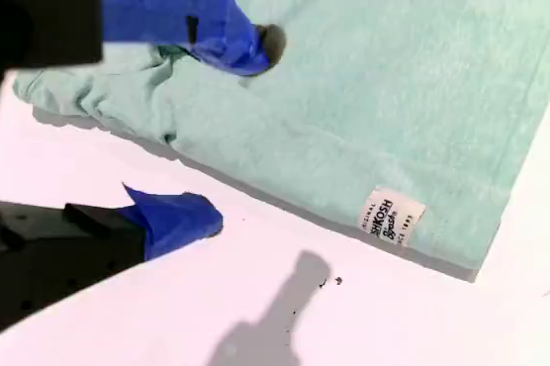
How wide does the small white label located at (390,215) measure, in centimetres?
1.9 cm.
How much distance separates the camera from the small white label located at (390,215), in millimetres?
160 mm.
